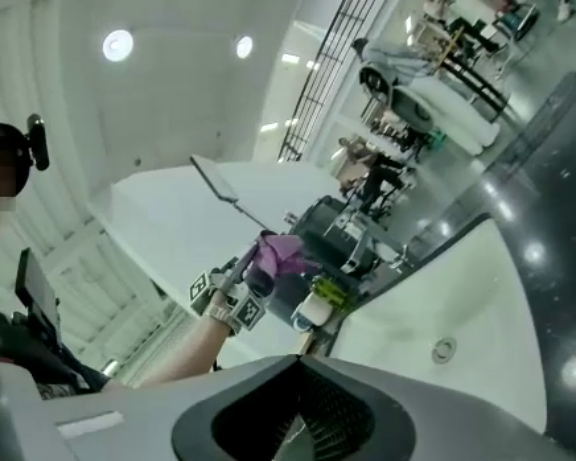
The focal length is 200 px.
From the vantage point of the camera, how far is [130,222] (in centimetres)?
120.8

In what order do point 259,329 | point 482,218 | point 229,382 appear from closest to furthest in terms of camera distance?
1. point 229,382
2. point 482,218
3. point 259,329

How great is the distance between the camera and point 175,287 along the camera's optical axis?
103.5 centimetres

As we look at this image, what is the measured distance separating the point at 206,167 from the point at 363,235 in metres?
1.319

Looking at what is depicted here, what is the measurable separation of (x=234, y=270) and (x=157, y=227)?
1165 mm

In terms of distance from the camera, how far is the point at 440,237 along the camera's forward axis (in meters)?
0.326

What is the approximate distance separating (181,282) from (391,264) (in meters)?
1.099

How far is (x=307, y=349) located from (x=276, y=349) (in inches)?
19.82

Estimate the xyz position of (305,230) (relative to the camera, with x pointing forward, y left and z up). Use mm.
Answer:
(2109, -187, 2)

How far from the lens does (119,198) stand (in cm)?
129.5

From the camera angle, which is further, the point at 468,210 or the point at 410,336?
the point at 410,336

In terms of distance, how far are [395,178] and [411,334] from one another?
137.09 inches

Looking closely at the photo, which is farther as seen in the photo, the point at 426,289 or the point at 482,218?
the point at 426,289

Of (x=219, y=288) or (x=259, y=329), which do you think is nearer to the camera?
(x=219, y=288)

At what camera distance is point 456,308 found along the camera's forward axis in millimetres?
297

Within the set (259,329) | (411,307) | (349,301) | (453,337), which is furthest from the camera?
(259,329)

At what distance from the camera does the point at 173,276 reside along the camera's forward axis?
1074mm

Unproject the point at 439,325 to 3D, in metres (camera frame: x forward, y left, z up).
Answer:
(0.325, -0.318, -0.191)

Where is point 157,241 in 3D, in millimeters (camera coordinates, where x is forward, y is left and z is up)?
(1192, 850, -49)

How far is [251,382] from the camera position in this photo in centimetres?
6.7

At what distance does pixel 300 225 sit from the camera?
6.986 ft

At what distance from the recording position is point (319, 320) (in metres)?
0.622

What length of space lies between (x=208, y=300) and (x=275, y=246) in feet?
0.600
